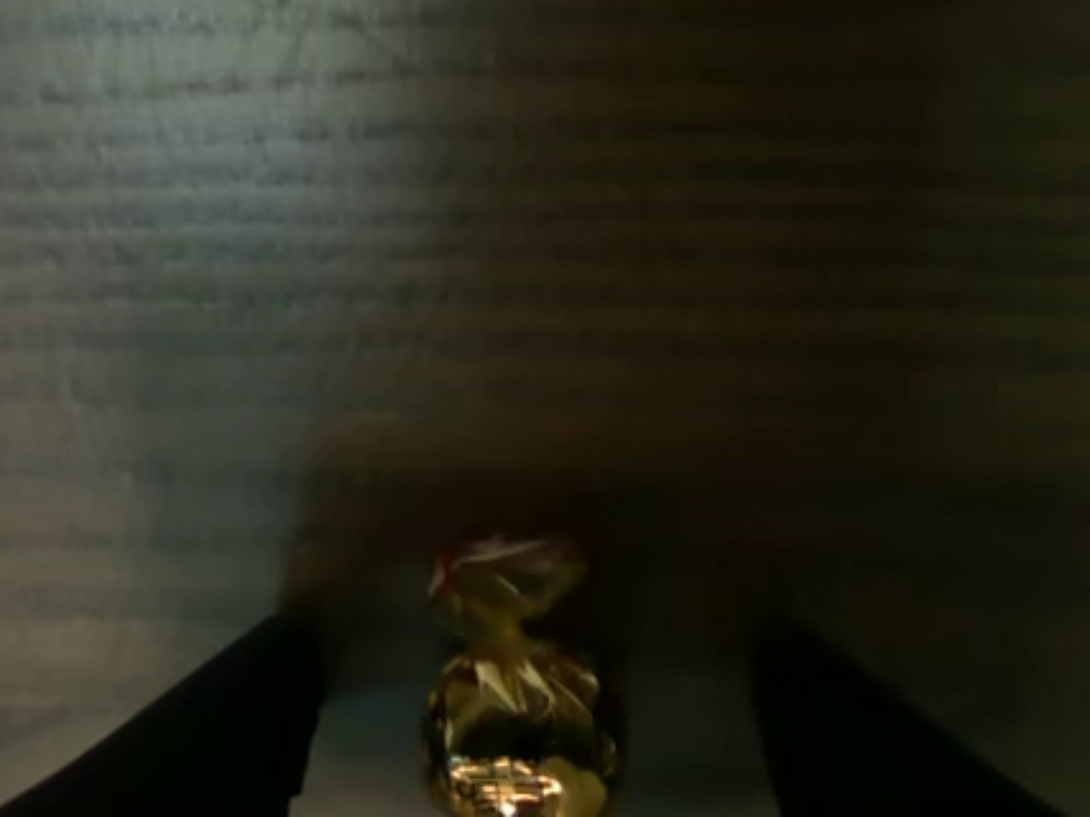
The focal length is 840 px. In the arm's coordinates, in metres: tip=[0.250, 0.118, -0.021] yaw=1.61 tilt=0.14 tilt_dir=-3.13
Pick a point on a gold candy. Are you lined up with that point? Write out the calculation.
Gold candy: at (527, 716)
Spot straight below the gripper: (547, 622)
Offset right in the picture ~ -0.002 m
Offset up in the picture ~ -0.002 m
Picture right, in the arm's axes = (cos(yaw), sin(yaw)) = (cos(1.61), sin(1.61)) = (-0.039, 0.999)
Picture up, in the arm's axes = (-sin(yaw), cos(yaw)) = (-0.999, -0.039)
Move = offset right * picture right + offset up * picture up = -0.002 * (-0.039, 0.999) + (-0.002) * (-0.999, -0.039) = (0.002, -0.002) m
Goal = tip + move = (0.250, 0.118) + (0.002, -0.002) = (0.252, 0.116) m
Distance to move = sqrt(0.002**2 + (-0.002)**2) = 0.003 m
Lined up (within 0.02 m)? 0.003 < 0.02, so yes
